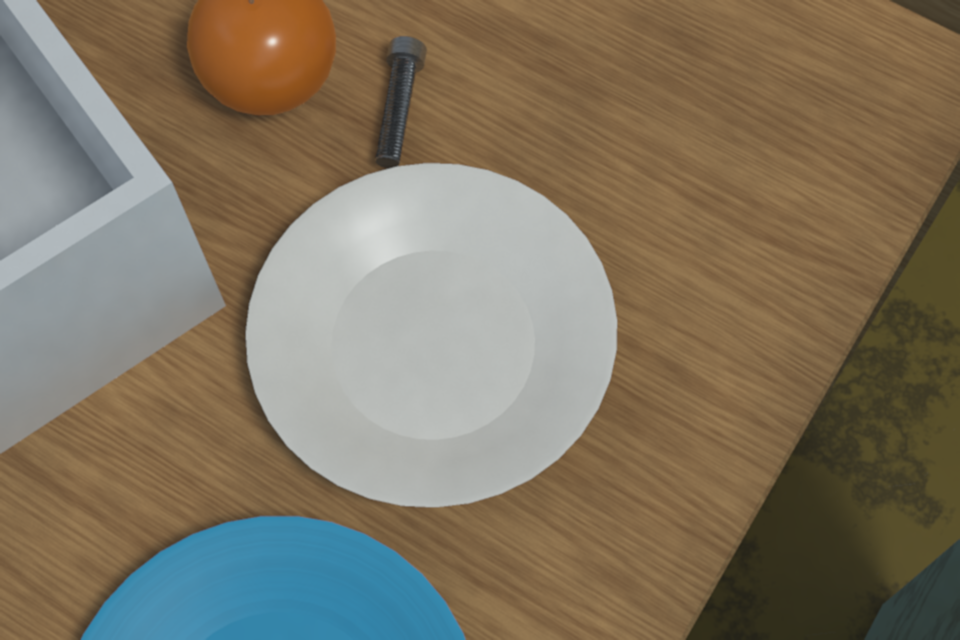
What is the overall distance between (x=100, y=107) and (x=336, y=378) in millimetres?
159

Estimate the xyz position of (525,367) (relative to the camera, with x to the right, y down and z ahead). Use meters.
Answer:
(0.020, 0.021, 0.656)

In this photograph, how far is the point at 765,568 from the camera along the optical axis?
5.069 feet

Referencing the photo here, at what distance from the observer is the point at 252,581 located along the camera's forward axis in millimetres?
615

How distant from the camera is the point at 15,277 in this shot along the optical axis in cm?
54.9

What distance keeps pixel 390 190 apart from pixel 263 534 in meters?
0.168

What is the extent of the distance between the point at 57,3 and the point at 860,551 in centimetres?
109.4

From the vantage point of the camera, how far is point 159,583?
608 mm

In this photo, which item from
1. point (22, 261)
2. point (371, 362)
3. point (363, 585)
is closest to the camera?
point (22, 261)

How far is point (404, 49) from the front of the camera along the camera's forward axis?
704mm

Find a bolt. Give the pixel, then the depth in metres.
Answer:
(398, 97), 0.698 metres

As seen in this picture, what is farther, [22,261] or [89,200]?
[89,200]

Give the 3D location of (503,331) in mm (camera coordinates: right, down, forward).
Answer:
(11, 5, 663)

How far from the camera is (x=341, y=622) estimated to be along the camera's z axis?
0.612 metres

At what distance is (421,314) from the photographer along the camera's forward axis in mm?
667

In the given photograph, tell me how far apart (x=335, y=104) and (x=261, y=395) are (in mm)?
161

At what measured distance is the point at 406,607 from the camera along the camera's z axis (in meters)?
0.604

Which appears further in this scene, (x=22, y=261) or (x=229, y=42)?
(x=229, y=42)
